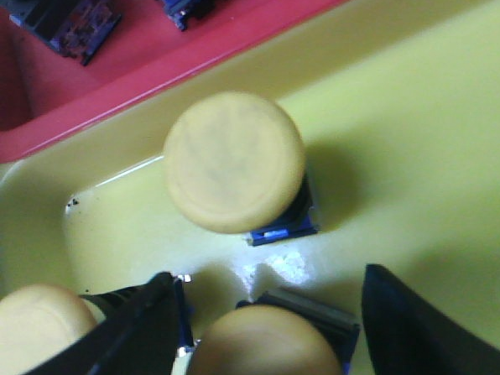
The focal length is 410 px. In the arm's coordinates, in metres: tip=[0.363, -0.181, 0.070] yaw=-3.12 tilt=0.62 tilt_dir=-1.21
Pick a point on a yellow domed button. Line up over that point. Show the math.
Yellow domed button: pixel (236, 153)
Where the gripper would land: (276, 300)
Gap right in the picture ≈ -0.004 m
Gap up in the picture ≈ 0.038 m
Picture right, in the arm's axes = (cos(yaw), sin(yaw)) = (cos(-3.12), sin(-3.12)) = (-1.000, -0.022)
Picture up, in the arm's axes = (-sin(yaw), cos(yaw)) = (0.022, -1.000)
Move = gap right × picture right + gap up × picture up = -0.004 × (-1.000, -0.022) + 0.038 × (0.022, -1.000) = (0.005, -0.038) m
Target = tip + move = (0.363, -0.181) + (0.005, -0.038) = (0.368, -0.219) m
Length of the move = √(0.005² + (-0.038)²) = 0.038 m
Lined up before moving (within 0.02 m)? 0.038 ≥ 0.02, so no
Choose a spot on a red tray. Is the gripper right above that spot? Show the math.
Red tray: pixel (53, 96)
Where the gripper would land: (276, 300)
Gap right in the picture ≈ -0.126 m
Gap up in the picture ≈ 0.101 m
Picture right, in the arm's axes = (cos(yaw), sin(yaw)) = (cos(-3.12), sin(-3.12)) = (-1.000, -0.022)
Picture up, in the arm's axes = (-sin(yaw), cos(yaw)) = (0.022, -1.000)
Move = gap right × picture right + gap up × picture up = -0.126 × (-1.000, -0.022) + 0.101 × (0.022, -1.000) = (0.128, -0.098) m
Target = tip + move = (0.363, -0.181) + (0.128, -0.098) = (0.491, -0.279) m
Length of the move = √(0.128² + (-0.098)²) = 0.161 m
Lined up (within 0.02 m)? 0.161 ≥ 0.02, so no
